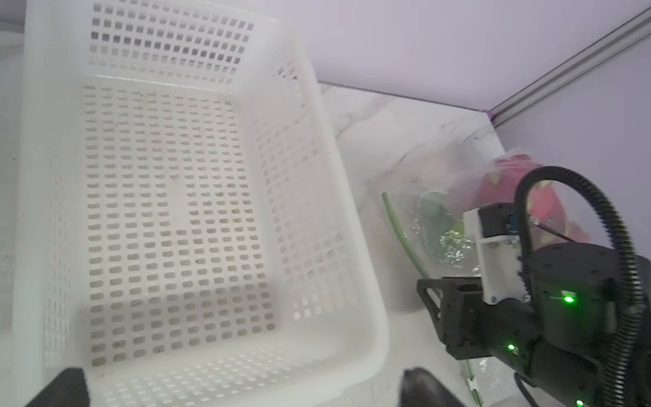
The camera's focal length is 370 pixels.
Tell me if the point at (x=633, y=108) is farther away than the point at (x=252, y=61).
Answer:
yes
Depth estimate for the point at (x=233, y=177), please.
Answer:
about 41.2 cm
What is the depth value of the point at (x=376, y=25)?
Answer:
about 53.4 cm
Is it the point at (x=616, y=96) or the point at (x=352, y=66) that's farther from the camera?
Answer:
the point at (x=616, y=96)
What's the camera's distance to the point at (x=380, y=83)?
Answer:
about 66.3 cm
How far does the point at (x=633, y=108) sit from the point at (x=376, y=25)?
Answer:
about 49.0 cm
